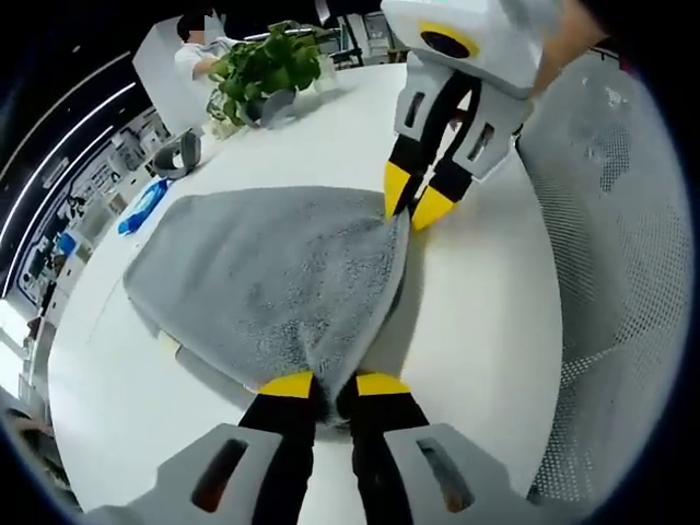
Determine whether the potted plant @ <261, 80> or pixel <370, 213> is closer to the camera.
pixel <370, 213>
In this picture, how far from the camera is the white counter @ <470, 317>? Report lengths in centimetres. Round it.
about 12 centimetres
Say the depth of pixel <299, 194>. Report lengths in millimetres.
about 211 millimetres
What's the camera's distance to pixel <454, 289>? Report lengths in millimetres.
about 137 millimetres
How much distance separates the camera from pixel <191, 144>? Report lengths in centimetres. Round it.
about 42 centimetres
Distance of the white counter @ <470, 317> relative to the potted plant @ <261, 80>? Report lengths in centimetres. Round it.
about 65 centimetres
